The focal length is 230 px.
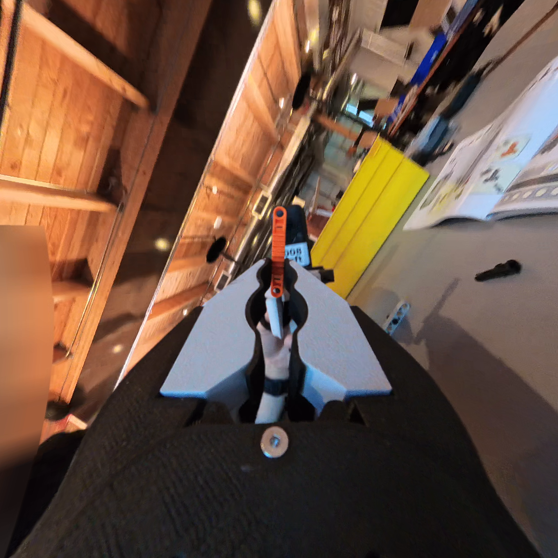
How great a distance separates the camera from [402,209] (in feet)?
1.260

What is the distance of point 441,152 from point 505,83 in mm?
91

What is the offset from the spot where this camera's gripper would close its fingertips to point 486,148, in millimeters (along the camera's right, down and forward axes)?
(187, -103, 55)

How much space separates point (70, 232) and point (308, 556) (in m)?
3.869

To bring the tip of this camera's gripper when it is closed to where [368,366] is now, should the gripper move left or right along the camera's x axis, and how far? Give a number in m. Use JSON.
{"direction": "right", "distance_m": 0.028}

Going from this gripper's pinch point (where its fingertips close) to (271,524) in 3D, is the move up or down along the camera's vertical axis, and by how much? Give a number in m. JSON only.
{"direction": "down", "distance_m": 0.055}

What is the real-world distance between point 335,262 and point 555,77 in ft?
0.966

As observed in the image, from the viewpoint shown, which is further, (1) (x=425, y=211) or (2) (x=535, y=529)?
(1) (x=425, y=211)

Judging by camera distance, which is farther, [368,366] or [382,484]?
[368,366]

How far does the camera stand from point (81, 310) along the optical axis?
344.0 centimetres

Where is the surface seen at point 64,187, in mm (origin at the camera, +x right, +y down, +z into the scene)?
(-2325, -996, 2536)

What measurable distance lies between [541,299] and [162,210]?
3419mm

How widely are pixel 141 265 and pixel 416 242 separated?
3.598 m

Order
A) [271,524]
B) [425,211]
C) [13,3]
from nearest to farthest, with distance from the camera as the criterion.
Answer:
[271,524]
[425,211]
[13,3]

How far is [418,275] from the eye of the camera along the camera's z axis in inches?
8.91

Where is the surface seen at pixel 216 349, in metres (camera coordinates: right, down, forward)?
(-0.020, 0.023, 0.076)

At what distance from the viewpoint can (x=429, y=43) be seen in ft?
16.093

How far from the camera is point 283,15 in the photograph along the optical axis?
12.827 ft

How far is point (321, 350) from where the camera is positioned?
0.076 meters

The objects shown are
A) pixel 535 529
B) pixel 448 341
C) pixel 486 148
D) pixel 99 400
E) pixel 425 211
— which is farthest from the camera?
pixel 99 400

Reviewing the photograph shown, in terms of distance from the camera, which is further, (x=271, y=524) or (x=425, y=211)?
(x=425, y=211)

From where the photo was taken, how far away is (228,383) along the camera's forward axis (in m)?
0.067

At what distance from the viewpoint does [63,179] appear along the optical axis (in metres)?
2.490

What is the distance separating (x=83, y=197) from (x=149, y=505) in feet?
11.233

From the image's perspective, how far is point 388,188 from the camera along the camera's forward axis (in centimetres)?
37.7

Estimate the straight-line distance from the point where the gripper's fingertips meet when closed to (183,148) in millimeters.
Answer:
3231

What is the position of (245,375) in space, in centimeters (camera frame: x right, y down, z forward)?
(-1.0, 2.8, 6.9)
